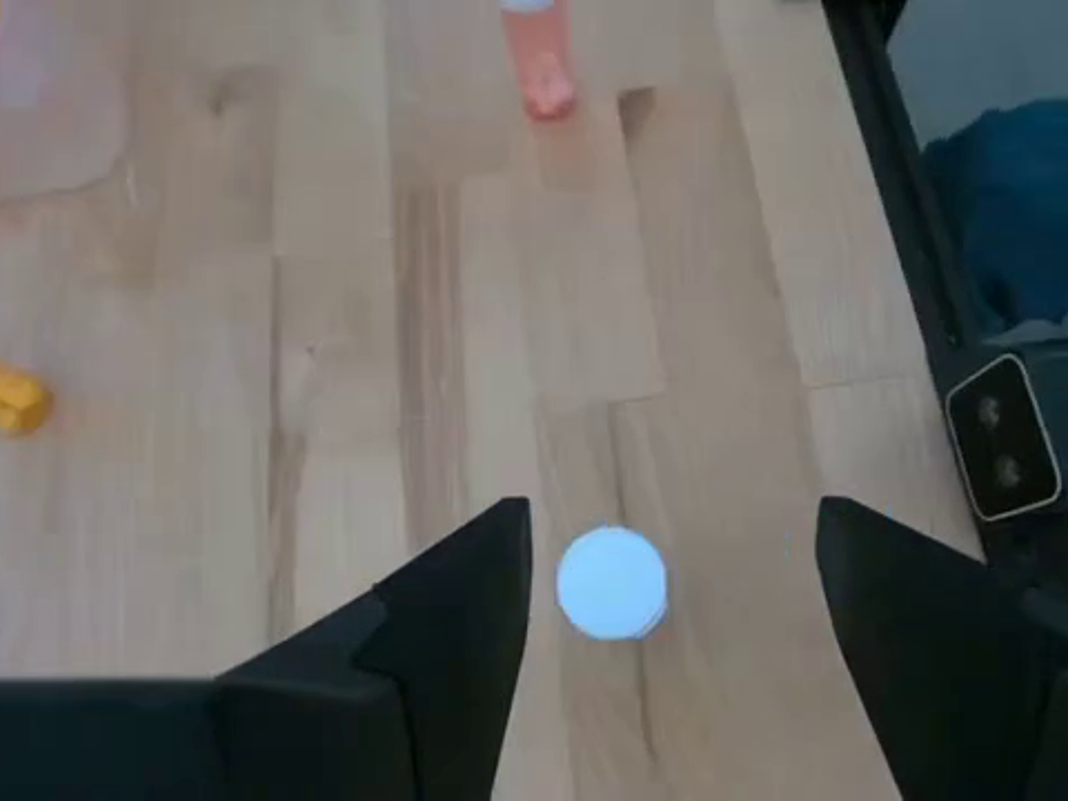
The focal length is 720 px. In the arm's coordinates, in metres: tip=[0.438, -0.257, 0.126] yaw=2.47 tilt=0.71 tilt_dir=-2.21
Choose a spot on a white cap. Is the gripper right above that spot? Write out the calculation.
White cap: at (610, 568)
Going straight down, the gripper lands at: (665, 585)
Error right in the picture ≈ -0.012 m
Error up in the picture ≈ 0.004 m
Picture right, in the arm's axes = (cos(yaw), sin(yaw)) = (cos(2.47), sin(2.47)) = (-0.783, 0.622)
Picture up, in the arm's axes = (-sin(yaw), cos(yaw)) = (-0.622, -0.783)
Move = error right · picture right + error up · picture up = -0.012 · (-0.783, 0.622) + 0.004 · (-0.622, -0.783) = (0.007, -0.011) m
New position = tip + move = (0.438, -0.257) + (0.007, -0.011) = (0.445, -0.268) m
Distance to move = √(0.007² + (-0.011)²) = 0.013 m
Lined up (within 0.02 m)? 0.013 < 0.02, so yes
